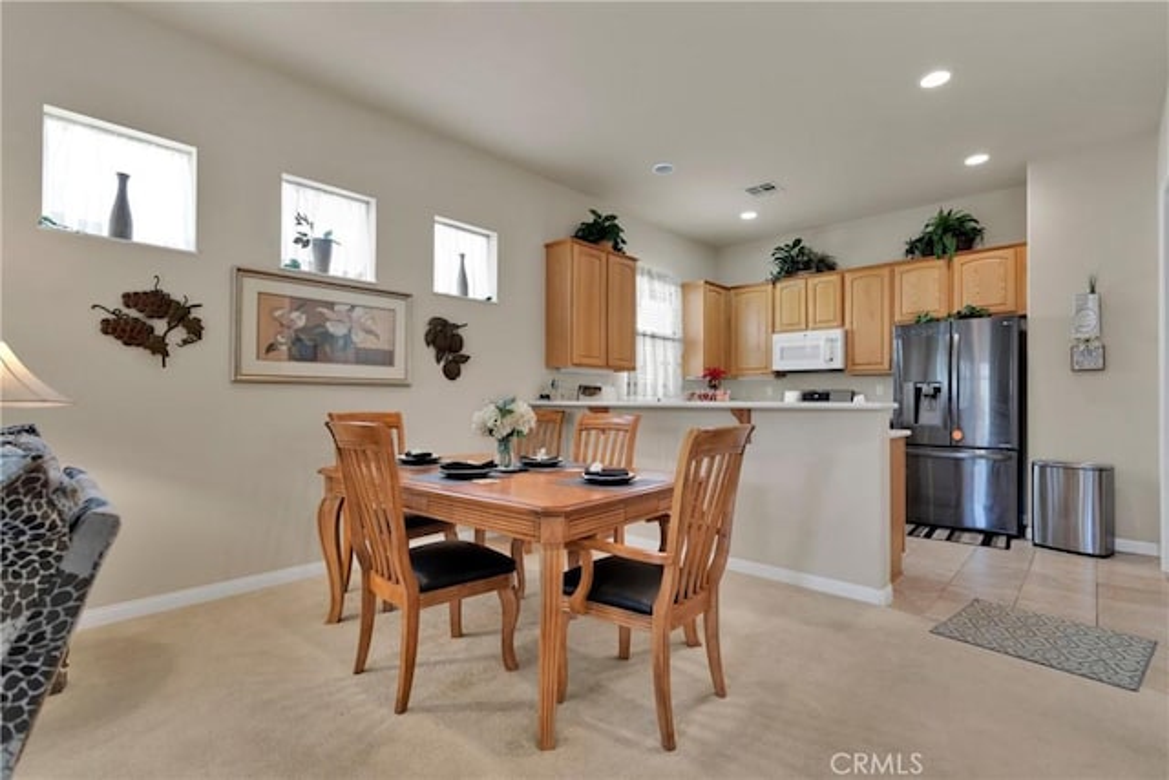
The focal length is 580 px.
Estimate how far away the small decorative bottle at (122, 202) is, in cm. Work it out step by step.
Edge pixels: (124, 172), (119, 240)
True span ≈ 33.6 cm
Apparent span = √((124 - 119)² + (240 - 172)²) = 68 px
Depth = focal length × true span / apparent span = 580 × 33.6 / 68 = 286.6 cm
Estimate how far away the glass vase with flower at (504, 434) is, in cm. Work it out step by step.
Edge pixels: (504, 398), (504, 470)
True span ≈ 30.7 cm
Apparent span = 470 - 398 = 72 px
Depth = focal length × true span / apparent span = 580 × 30.7 / 72 = 247.3 cm
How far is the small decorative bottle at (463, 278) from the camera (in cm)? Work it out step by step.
Edge pixels: (461, 252), (463, 297)
True span ≈ 34.1 cm
Apparent span = √((463 - 461)² + (297 - 252)²) = 45 px
Depth = focal length × true span / apparent span = 580 × 34.1 / 45 = 439.5 cm
